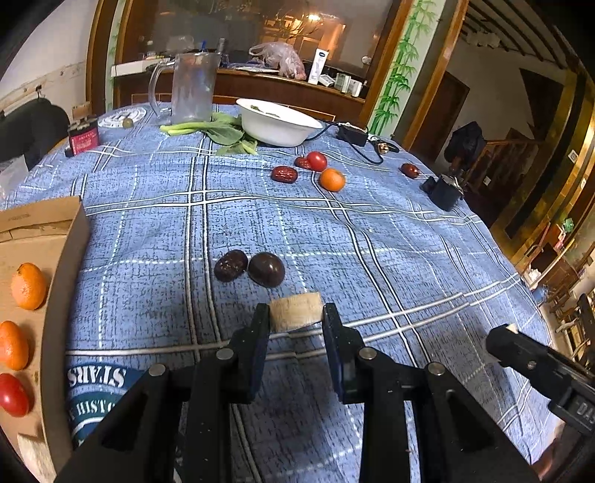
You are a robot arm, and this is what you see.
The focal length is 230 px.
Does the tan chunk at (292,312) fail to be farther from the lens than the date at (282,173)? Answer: Yes.
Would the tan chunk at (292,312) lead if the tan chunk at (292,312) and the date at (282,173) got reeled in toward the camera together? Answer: Yes.
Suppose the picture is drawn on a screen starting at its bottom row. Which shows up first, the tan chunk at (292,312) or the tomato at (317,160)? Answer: The tan chunk.
